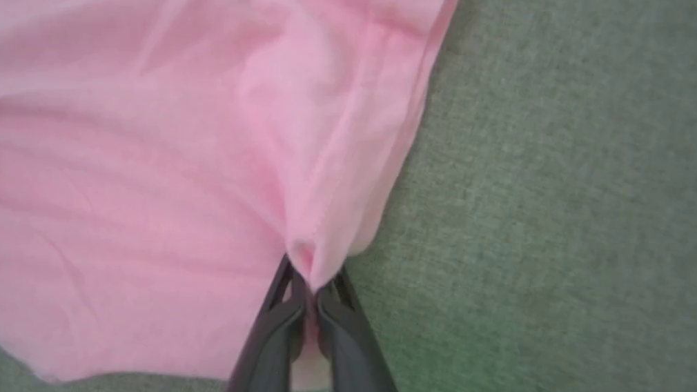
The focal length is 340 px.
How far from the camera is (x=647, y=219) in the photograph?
4.41 inches

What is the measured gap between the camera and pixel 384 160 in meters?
0.100

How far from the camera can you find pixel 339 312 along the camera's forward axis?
0.076 m

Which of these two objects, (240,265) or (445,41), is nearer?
(240,265)

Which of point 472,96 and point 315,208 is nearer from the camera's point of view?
point 315,208

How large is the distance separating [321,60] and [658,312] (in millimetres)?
126

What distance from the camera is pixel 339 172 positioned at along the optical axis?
0.094m

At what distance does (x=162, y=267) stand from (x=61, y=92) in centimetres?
6.7

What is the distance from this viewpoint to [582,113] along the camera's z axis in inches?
4.64

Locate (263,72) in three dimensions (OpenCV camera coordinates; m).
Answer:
(-0.026, -0.038, 0.105)

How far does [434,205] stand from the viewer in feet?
0.360

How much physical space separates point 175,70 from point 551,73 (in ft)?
0.404

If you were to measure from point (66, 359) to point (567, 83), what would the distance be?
0.188 meters

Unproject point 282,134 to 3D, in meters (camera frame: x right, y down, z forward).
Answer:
(-0.019, -0.018, 0.098)

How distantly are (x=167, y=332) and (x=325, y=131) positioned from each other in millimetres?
77

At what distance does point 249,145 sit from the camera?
102 millimetres

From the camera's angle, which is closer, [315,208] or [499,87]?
[315,208]

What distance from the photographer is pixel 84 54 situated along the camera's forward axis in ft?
0.349

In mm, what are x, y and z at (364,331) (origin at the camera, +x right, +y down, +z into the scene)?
(3, 28, 71)

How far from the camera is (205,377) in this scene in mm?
99

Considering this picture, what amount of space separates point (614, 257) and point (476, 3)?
0.094 metres
